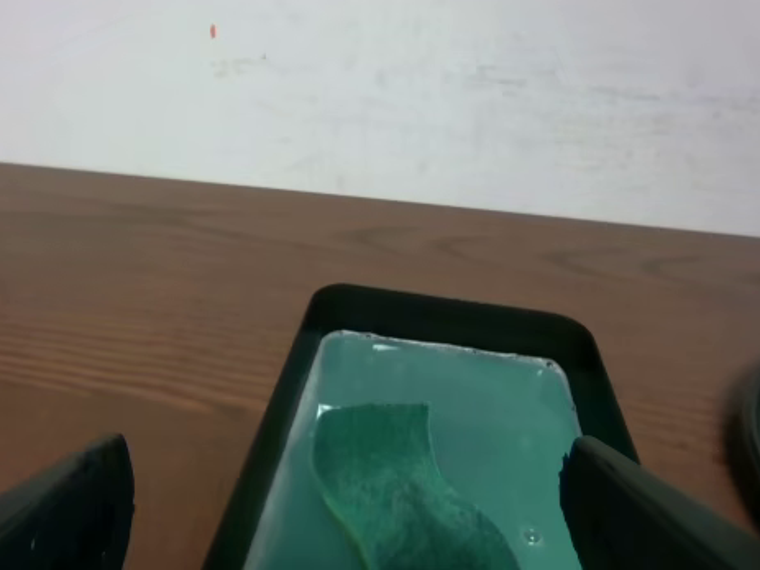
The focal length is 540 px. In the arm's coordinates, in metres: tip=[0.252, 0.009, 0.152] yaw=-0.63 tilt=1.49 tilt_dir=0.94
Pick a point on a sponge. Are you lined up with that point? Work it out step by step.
Sponge: pixel (370, 447)
Spot straight below the gripper: below the image
Gap right in the image ≈ 0.024 m
Gap up in the image ≈ 0.145 m
Image right, in the arm's axes = (cos(yaw), sin(yaw)) = (cos(-0.63), sin(-0.63)) = (0.808, -0.589)
Image up, in the arm's axes = (-sin(yaw), cos(yaw)) = (0.589, 0.808)
Move = gap right × image right + gap up × image up = 0.024 × (0.808, -0.589) + 0.145 × (0.589, 0.808) = (0.105, 0.103) m
Goal = tip + move = (0.252, 0.009) + (0.105, 0.103) = (0.357, 0.112) m
Length of the move = √(0.105² + 0.103²) = 0.147 m
Lined up (within 0.02 m)? 0.147 ≥ 0.02, so no
